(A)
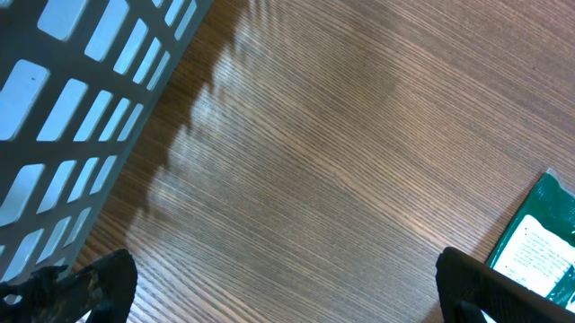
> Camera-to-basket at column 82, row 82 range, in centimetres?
14.2 cm
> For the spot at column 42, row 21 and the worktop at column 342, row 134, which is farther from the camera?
the worktop at column 342, row 134
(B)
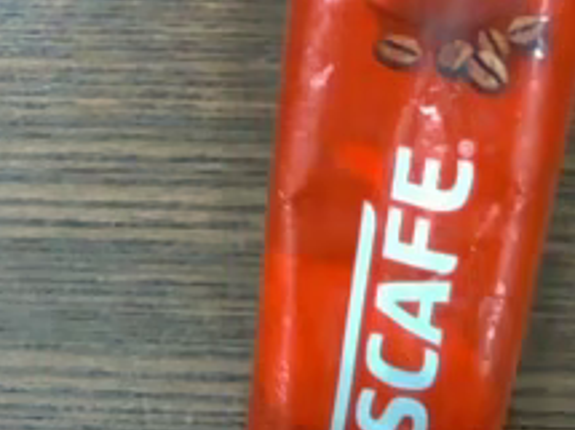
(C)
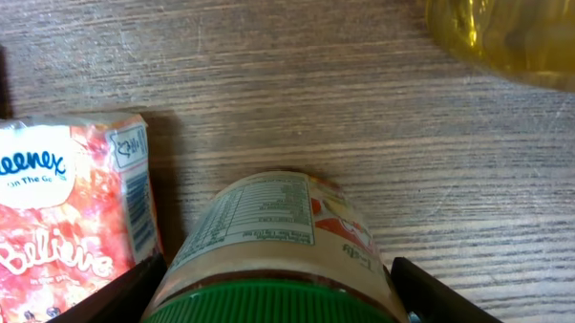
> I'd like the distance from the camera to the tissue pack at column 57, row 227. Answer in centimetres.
9.6 cm
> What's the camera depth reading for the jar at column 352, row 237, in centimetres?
8.3 cm
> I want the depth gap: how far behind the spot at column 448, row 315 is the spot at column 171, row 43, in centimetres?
3.7 cm
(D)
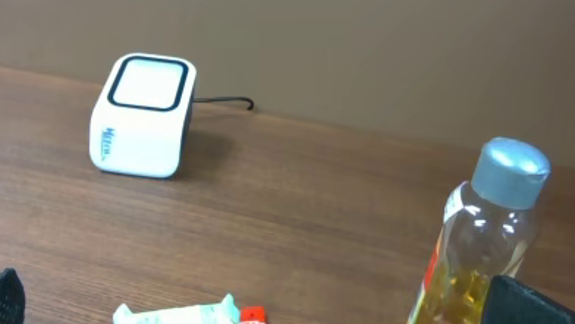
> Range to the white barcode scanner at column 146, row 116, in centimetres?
44.6 cm
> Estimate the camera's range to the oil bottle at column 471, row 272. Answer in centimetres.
25.3 cm
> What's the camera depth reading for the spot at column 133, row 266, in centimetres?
35.8 cm
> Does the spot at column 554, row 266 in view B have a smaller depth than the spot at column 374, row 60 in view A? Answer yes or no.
yes
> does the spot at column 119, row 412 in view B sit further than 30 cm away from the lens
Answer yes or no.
no
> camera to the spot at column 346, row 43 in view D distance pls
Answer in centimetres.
58.7 cm
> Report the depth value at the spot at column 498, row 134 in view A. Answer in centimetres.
24.3 cm
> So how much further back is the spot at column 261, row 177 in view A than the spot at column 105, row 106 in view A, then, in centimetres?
6.9 cm
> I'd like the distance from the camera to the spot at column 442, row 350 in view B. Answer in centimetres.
8.0 cm
